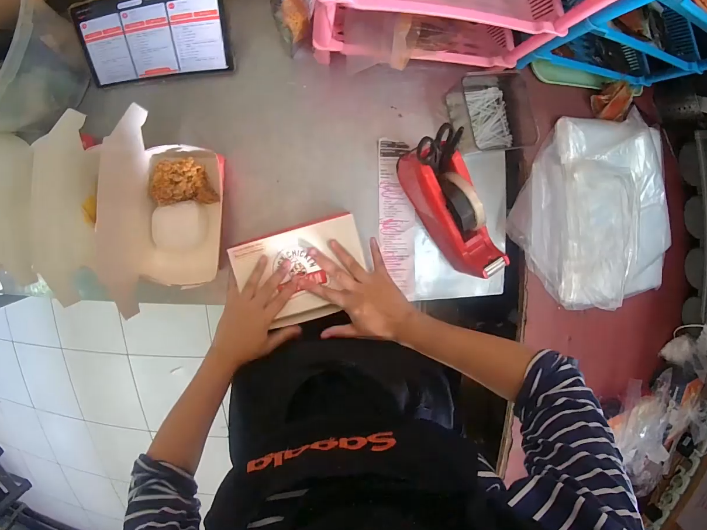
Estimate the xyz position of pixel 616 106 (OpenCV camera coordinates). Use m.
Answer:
(0.482, -0.273, 0.476)

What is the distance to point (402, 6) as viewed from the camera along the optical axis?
305 mm

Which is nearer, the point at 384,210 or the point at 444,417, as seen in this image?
the point at 444,417

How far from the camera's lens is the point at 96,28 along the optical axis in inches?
13.39

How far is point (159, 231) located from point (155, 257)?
0.129 feet

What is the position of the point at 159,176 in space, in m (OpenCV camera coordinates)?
(-0.274, -0.122, 0.447)

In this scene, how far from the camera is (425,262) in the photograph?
2.056 feet

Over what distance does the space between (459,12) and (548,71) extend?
0.856ft

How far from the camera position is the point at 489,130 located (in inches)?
20.61

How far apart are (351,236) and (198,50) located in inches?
14.04

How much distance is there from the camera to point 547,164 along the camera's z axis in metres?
0.514

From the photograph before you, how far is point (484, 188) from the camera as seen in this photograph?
0.571 m

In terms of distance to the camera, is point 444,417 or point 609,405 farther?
point 609,405

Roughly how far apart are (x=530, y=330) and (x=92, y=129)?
82.4cm

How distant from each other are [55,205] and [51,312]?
1359mm

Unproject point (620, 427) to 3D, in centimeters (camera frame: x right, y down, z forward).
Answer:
(55.6, 35.1, 54.3)

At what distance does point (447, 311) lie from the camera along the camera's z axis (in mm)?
1191

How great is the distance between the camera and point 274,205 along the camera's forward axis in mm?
532

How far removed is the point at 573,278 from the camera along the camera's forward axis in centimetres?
54.0

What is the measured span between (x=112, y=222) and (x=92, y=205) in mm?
39
